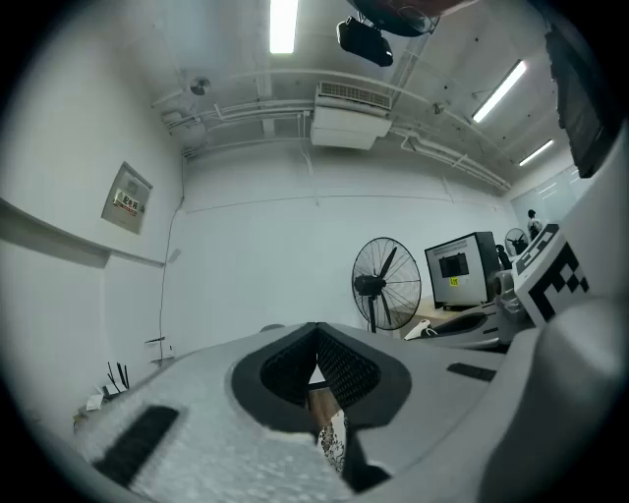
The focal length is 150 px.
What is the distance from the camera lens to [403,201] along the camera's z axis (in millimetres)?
2015

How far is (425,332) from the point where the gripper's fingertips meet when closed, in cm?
12.4

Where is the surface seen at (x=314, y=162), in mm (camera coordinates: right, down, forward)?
(-21, -1302, 1996)

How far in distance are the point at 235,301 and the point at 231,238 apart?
699mm

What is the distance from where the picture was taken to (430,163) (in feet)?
8.09

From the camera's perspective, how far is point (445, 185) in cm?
235.2

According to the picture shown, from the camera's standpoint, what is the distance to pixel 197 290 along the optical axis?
53.24 inches

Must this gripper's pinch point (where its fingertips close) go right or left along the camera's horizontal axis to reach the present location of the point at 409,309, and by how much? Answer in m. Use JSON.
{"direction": "right", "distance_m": 0.690}

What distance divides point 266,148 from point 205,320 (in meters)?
2.46

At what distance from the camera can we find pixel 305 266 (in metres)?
1.58

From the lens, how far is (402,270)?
104.1 centimetres

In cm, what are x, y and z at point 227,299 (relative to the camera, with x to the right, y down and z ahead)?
(-91.7, 50.4, 138.1)

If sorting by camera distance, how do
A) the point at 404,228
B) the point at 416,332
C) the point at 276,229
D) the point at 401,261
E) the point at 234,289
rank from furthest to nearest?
the point at 404,228, the point at 276,229, the point at 234,289, the point at 401,261, the point at 416,332

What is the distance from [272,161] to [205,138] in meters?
1.06

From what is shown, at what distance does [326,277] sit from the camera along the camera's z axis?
1.57 metres

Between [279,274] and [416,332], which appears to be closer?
[416,332]

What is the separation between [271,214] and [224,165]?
3.837ft

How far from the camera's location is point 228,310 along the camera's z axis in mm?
1350

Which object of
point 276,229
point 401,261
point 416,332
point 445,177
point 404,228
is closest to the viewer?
point 416,332

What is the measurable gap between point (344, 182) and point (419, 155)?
2150 millimetres

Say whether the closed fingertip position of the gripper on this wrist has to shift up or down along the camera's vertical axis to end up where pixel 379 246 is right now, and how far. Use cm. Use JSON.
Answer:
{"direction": "up", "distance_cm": 9.7}

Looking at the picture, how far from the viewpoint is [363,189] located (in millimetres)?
1967

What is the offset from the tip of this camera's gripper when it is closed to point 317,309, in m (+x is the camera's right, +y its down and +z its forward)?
(0.017, 0.556, 1.359)

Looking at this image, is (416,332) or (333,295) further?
(333,295)

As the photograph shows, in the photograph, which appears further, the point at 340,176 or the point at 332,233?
the point at 340,176

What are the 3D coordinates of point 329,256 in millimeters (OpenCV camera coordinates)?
(158, 66, 1638)

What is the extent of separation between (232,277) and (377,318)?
147.0cm
